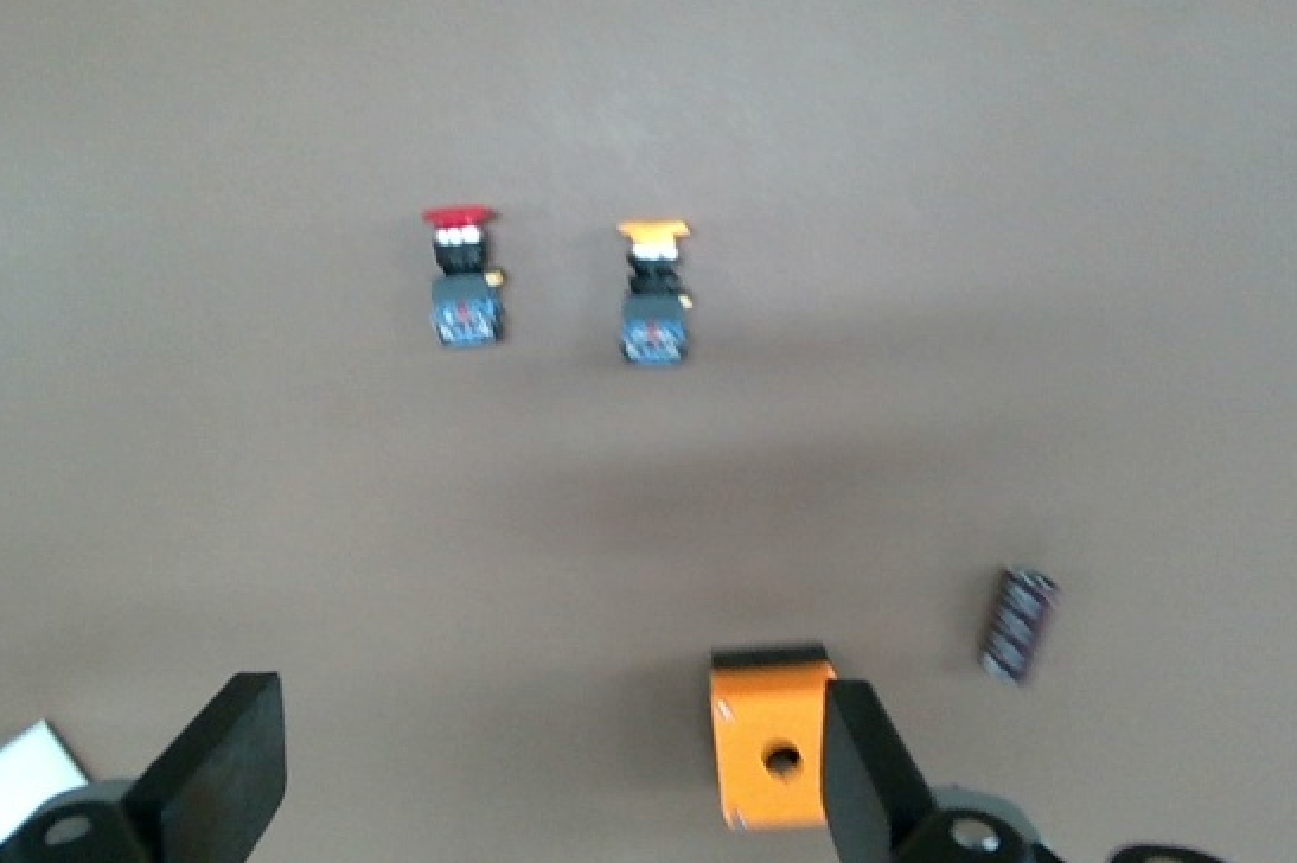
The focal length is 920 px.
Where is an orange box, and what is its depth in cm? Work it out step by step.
Position in the image: (771, 686)
Opposite edges: (772, 648), (772, 826)
Size in the image = 826 - 648 = 178 px
Actual size: about 9.9 cm
Distance = focal length * actual size / size in the image = 920 * 9.9 / 178 = 51.2 cm
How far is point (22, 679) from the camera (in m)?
0.615
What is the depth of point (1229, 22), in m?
0.491
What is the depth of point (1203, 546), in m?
0.539
